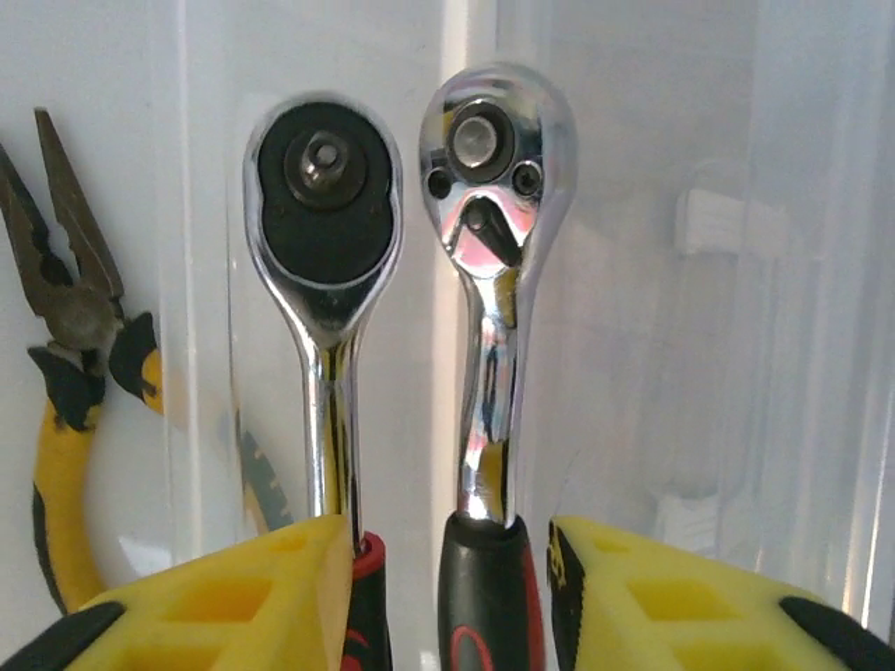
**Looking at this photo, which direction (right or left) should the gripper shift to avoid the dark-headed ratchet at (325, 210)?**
right

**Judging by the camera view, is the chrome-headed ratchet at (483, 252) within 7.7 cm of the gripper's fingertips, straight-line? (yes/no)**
Yes.

